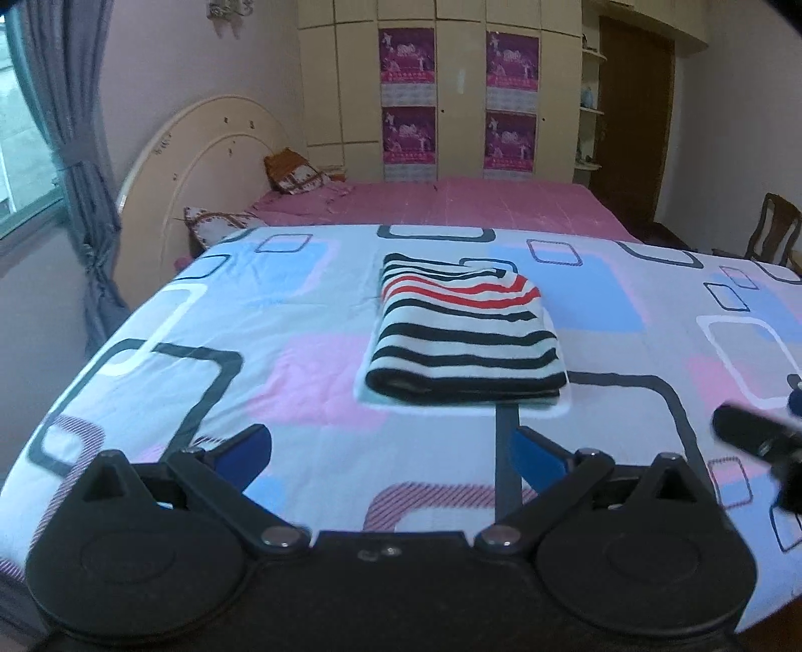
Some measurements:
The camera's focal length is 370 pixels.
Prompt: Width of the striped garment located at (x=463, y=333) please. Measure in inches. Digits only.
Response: 7.8

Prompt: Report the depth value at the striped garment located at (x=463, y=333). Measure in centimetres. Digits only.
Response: 40.6

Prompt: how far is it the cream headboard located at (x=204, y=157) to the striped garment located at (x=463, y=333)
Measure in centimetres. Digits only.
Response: 136.8

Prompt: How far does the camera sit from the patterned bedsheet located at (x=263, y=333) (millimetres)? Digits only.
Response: 479

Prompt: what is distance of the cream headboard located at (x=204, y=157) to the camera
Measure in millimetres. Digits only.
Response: 1225

